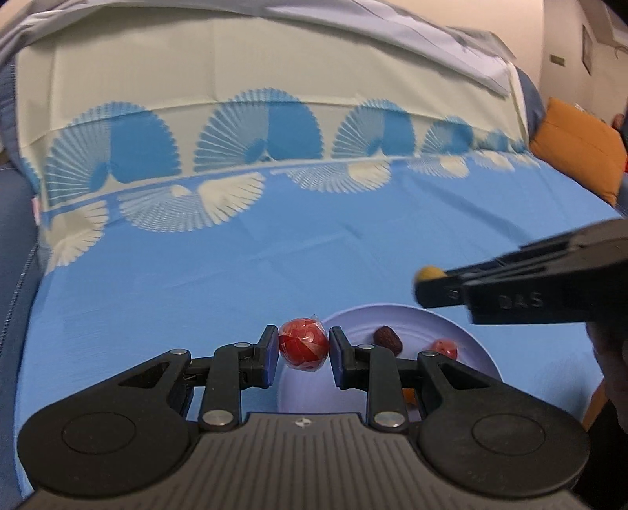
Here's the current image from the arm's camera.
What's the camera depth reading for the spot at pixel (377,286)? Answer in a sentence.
The distance from the camera to the spot at pixel (377,286) is 34.1cm.
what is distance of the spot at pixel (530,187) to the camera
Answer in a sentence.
The camera sees the spot at pixel (530,187) at a depth of 65.9cm.
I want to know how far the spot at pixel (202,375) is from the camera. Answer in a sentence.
The picture puts the spot at pixel (202,375) at a depth of 8.8cm.
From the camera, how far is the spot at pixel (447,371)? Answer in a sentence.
The camera is separated from the spot at pixel (447,371) by 8.1cm.
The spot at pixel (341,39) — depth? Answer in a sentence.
In this image, the depth of the spot at pixel (341,39) is roughly 50.7cm.
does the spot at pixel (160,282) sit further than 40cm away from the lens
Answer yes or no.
No.
